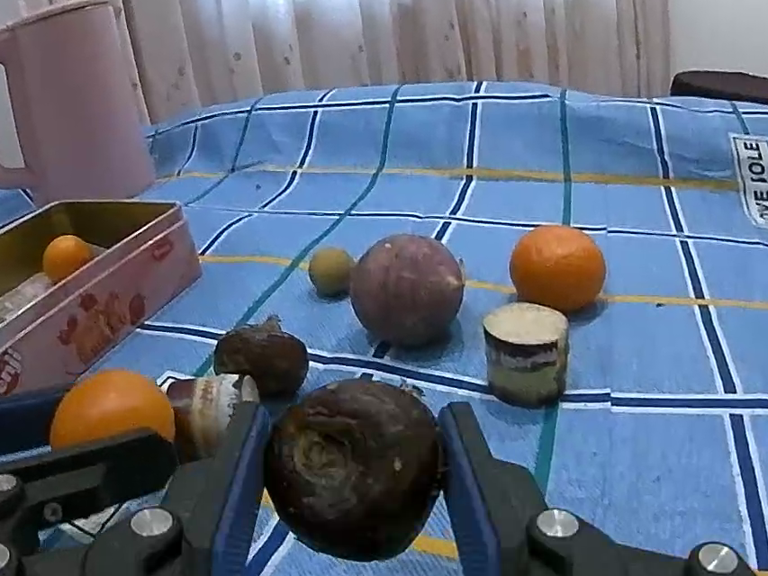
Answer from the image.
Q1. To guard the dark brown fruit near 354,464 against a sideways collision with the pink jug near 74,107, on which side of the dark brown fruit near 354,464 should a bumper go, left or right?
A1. left

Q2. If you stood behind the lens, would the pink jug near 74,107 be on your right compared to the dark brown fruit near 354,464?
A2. no

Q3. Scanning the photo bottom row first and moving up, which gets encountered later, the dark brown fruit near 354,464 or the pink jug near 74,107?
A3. the pink jug

